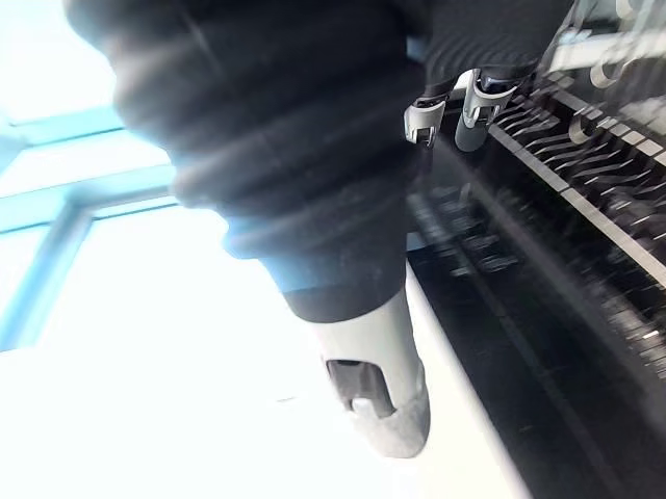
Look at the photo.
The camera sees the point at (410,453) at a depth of 8.7 cm.
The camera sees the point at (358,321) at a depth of 6.8 cm.
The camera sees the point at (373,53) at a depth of 4.5 cm.
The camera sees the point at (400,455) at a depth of 8.7 cm.
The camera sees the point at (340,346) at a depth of 7.0 cm.
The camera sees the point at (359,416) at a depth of 7.9 cm.
